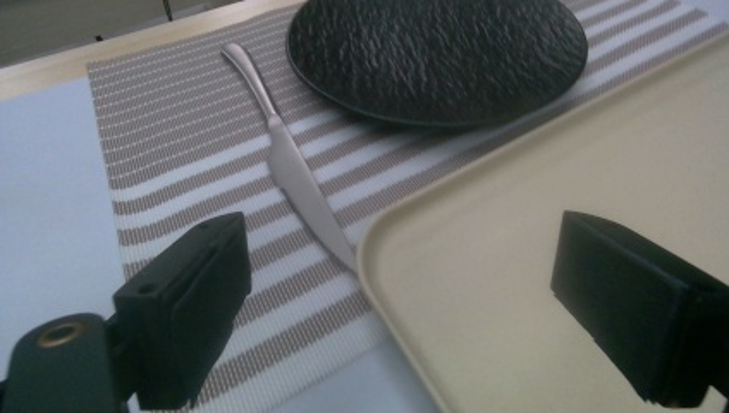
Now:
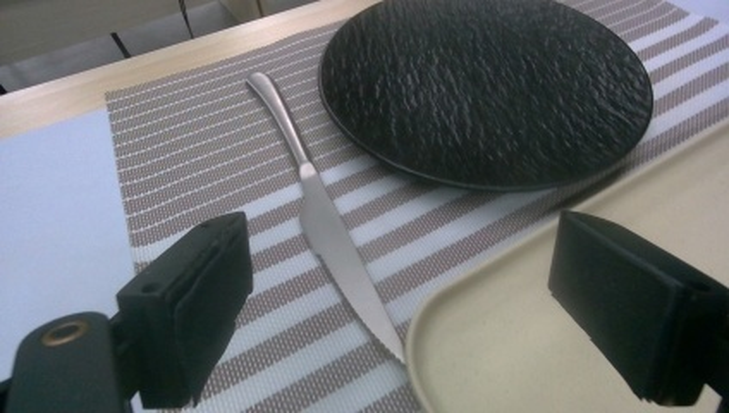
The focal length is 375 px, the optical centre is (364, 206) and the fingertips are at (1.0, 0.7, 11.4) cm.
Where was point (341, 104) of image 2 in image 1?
[306, 63]
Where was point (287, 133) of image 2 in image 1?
[257, 93]
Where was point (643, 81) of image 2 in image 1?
[580, 38]
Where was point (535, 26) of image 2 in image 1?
out of view
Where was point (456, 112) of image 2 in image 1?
[413, 71]
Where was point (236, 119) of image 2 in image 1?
[211, 84]
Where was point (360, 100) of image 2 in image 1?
[324, 61]
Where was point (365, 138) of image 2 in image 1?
[327, 89]
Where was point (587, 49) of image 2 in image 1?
[533, 14]
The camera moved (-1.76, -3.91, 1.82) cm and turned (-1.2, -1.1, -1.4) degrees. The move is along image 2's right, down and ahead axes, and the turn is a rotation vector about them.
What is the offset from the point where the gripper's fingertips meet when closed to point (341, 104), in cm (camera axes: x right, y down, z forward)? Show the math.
Match in image 1: (306, 63)
Lens distortion: small
Corrected for the turn = (306, 63) rotated by (1.2, 1.1, 1.4) degrees = (317, 53)
Parallax in y = 53 − 104 = -51 px
Pixels from centre = 53 − 206 = -153 px
Depth = (focal length × move down − pixels from centre × move ahead) ÷ parallax = (375 × (-3.91) − (-153) × 1.82) ÷ (-51) = (-1466.25 − (-278.46)) ÷ (-51) = -1187.79 ÷ (-51) = 23.3 cm
Right of the camera = (x − centre x) × depth ÷ focal length = (341 − 364) × 23.3 ÷ 375 = -1.4 cm
Down from the camera = (y − centre y) × depth ÷ focal length = (104 − 206) × 23.3 ÷ 375 = -6.3 cm
From the fingertips = (right, down, depth) − fingertips = (-1.4, -6.3, 23.3) − (1.0, 0.7, 11.4) = (-2.4, -7.0, 11.9) cm
Between the fingers? no
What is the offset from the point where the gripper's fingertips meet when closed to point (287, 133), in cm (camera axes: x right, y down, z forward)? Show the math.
Match in image 1: (257, 93)
Lens distortion: small
Corrected for the turn = (257, 93) rotated by (1.2, 1.1, 1.4) degrees = (267, 82)
Parallax in y = 82 − 133 = -51 px
Pixels from centre = 82 − 206 = -124 px
Depth = (focal length × move down − pixels from centre × move ahead) ÷ parallax = (375 × (-3.91) − (-124) × 1.82) ÷ (-51) = (-1466.25 − (-225.68)) ÷ (-51) = -1240.57 ÷ (-51) = 24.3 cm
Right of the camera = (x − centre x) × depth ÷ focal length = (287 − 364) × 24.3 ÷ 375 = -5.0 cm
Down from the camera = (y − centre y) × depth ÷ focal length = (133 − 206) × 24.3 ÷ 375 = -4.7 cm
From the fingertips = (right, down, depth) − fingertips = (-5.0, -4.7, 24.3) − (1.0, 0.7, 11.4) = (-6.0, -5.4, 12.9) cm
Between the fingers? no
